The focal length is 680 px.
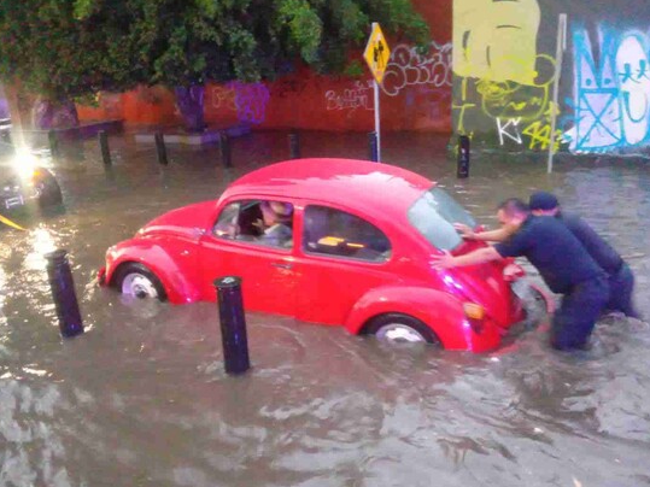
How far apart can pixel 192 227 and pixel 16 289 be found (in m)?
2.74

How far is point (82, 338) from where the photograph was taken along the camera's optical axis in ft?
20.2

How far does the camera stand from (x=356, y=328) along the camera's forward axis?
536 cm

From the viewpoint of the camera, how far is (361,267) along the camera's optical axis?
535cm

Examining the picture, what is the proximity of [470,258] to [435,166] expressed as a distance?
8.16 meters

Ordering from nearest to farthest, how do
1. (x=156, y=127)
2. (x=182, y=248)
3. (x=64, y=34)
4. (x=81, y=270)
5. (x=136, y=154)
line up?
(x=182, y=248), (x=81, y=270), (x=64, y=34), (x=136, y=154), (x=156, y=127)

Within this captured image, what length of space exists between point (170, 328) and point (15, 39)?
10.3 metres

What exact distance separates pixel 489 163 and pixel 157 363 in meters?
8.78

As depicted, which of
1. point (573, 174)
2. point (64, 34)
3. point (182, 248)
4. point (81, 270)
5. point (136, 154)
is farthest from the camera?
point (136, 154)

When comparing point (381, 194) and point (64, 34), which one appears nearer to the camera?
point (381, 194)

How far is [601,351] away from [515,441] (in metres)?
1.42

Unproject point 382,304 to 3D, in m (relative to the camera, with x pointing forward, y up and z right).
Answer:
(5.17, -0.47, 0.44)

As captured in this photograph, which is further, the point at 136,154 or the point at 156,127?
the point at 156,127

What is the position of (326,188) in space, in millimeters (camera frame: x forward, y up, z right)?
(5558, 448, 10)

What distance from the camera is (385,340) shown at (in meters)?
5.31

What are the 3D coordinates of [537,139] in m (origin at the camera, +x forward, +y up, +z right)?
(12.54, 1.92, 3.91)

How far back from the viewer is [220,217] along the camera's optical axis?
6064 mm

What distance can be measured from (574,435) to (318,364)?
6.47 feet

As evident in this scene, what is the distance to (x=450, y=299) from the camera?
504 centimetres

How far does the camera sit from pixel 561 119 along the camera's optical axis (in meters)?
12.3

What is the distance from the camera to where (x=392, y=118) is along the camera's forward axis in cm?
1838

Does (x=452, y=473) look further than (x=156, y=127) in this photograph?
No

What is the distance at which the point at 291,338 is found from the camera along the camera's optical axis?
574 cm
